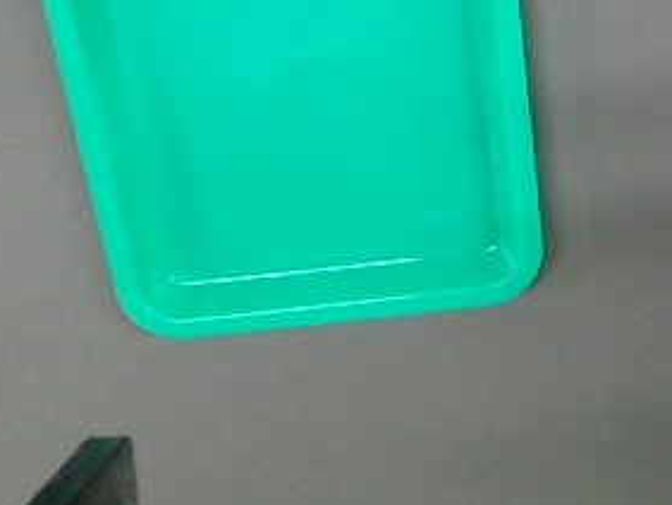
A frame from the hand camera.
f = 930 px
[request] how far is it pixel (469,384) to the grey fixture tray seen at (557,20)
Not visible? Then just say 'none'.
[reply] none
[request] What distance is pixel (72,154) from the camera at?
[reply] 0.594 m
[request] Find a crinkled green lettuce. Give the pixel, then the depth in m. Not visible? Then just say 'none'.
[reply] none
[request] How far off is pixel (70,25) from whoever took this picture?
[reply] 0.535 m
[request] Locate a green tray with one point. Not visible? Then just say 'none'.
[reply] (297,39)
